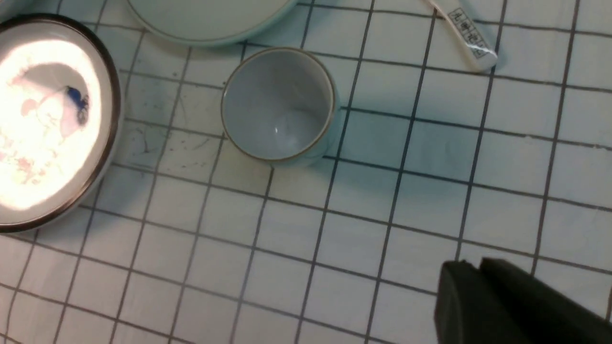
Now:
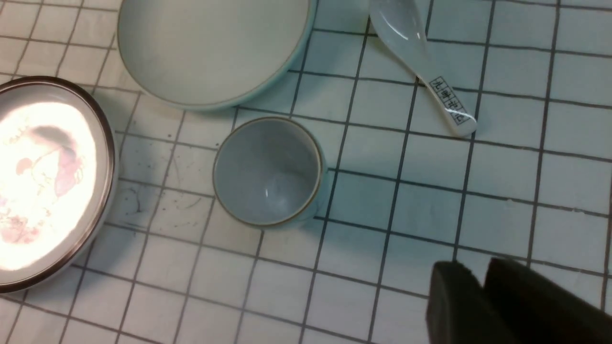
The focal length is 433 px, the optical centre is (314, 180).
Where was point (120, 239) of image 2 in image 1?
[129, 180]
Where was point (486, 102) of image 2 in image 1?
[508, 35]
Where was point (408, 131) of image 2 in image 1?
[425, 66]
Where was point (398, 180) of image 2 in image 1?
[413, 118]
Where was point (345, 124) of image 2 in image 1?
[358, 60]
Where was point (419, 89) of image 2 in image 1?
[437, 21]
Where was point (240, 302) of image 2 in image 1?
[251, 241]
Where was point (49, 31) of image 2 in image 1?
out of view
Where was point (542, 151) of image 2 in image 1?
[565, 86]
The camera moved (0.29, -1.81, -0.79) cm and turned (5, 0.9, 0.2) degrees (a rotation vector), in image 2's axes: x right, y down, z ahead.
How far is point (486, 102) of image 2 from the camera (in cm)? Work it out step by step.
Same point in image 1: (508, 35)
Lens distortion: small
With the camera's turn undone = (508, 35) rotated by (-5, -0.9, -0.2) degrees = (495, 76)
Parallax in y = 76 − 102 = -26 px
Pixels from centre = 76 − 180 = -104 px
Depth = (focal length × move down − pixels from centre × move ahead) / parallax = (433 × (-1.81) − (-104) × (-0.79)) / (-26) = (-783.73 − 82.16) / (-26) = -865.89 / (-26) = 33.3 cm
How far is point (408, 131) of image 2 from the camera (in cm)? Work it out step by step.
Same point in image 1: (425, 66)
Lens distortion: small
With the camera's turn undone = (425, 66) rotated by (-5, -0.9, -0.2) degrees = (415, 106)
Parallax in y = 106 − 131 = -25 px
Pixels from centre = 106 − 180 = -74 px
Depth = (focal length × move down − pixels from centre × move ahead) / parallax = (433 × (-1.81) − (-74) × (-0.79)) / (-25) = (-783.73 − 58.46) / (-25) = -842.19 / (-25) = 33.7 cm
